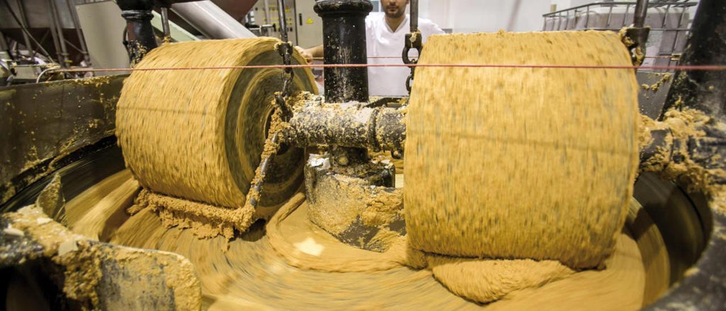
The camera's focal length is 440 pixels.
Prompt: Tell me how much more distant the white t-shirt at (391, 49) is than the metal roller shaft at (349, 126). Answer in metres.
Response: 1.52

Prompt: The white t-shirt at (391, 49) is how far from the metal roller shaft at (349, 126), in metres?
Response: 1.66

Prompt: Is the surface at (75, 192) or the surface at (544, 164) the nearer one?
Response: surface at (544, 164)

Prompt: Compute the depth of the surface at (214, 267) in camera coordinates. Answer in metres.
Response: 1.56

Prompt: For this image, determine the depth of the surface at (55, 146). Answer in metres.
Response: 1.67

